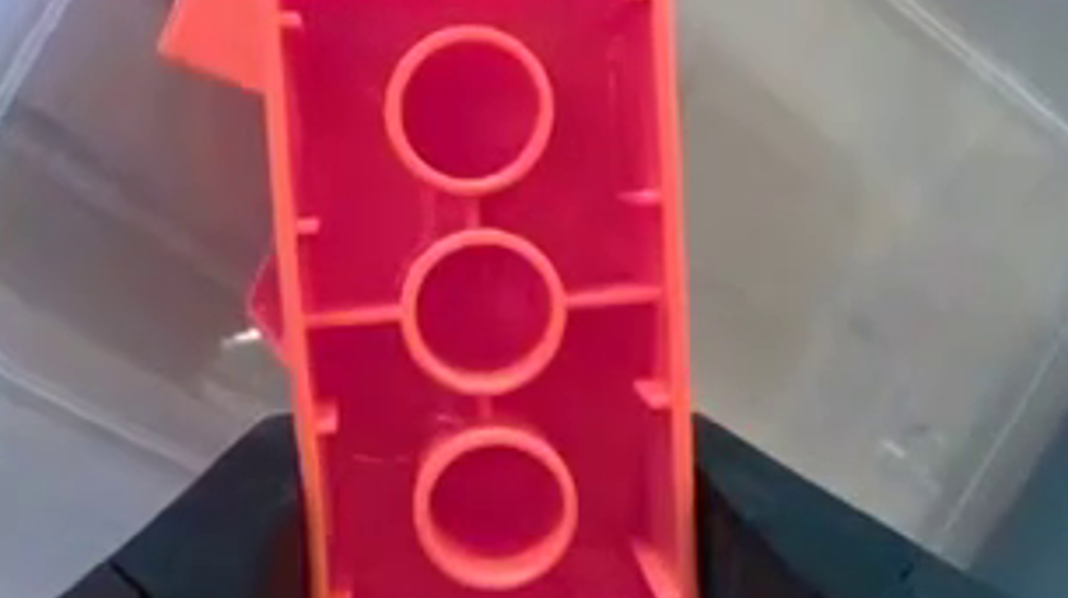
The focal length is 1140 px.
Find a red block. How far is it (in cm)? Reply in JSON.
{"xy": [474, 124], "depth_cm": 9.3}
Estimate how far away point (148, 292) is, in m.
0.161
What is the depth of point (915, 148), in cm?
18.9
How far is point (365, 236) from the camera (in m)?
0.095
